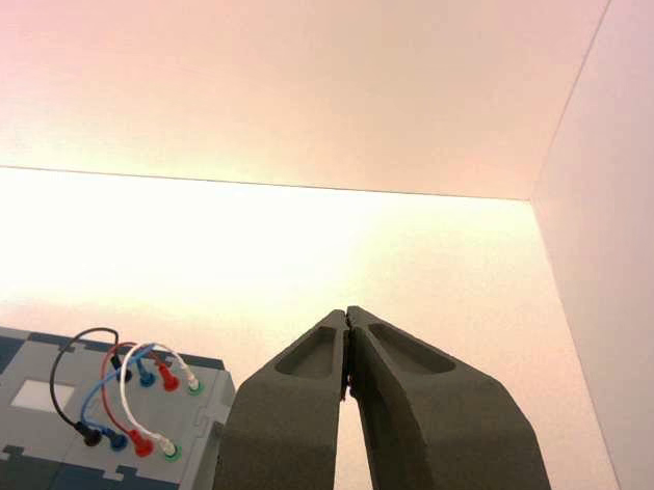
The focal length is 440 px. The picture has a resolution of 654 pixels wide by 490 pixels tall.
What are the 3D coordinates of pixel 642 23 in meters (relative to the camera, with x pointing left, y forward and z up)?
(-0.321, 0.456, 0.226)

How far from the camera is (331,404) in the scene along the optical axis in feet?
0.256

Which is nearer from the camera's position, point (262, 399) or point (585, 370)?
point (262, 399)

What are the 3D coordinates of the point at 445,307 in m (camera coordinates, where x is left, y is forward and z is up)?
(-0.148, 0.556, -0.079)

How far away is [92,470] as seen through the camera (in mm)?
336

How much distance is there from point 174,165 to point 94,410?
17.77 inches

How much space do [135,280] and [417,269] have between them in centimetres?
37.8

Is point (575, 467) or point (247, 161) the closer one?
point (575, 467)

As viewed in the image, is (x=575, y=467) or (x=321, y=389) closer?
(x=321, y=389)

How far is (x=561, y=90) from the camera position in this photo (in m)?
0.587

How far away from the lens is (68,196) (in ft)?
2.314

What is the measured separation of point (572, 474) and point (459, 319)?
0.632 feet

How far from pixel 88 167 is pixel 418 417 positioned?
0.805 m

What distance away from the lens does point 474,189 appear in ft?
2.289

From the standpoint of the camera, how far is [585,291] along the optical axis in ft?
1.711

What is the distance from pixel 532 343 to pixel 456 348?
0.091 m

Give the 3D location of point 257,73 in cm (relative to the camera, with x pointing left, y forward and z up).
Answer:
(9.5, 60.4, 23.6)

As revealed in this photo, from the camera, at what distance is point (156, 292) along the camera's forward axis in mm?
570

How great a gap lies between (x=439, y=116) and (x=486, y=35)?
0.115 meters

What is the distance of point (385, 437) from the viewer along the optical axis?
10.5cm

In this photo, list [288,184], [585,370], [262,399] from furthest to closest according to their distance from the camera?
[288,184]
[585,370]
[262,399]

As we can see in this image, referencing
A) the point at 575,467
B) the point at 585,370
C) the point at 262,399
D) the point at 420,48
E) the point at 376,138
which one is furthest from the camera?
the point at 376,138

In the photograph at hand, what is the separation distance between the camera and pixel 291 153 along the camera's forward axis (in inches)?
26.87
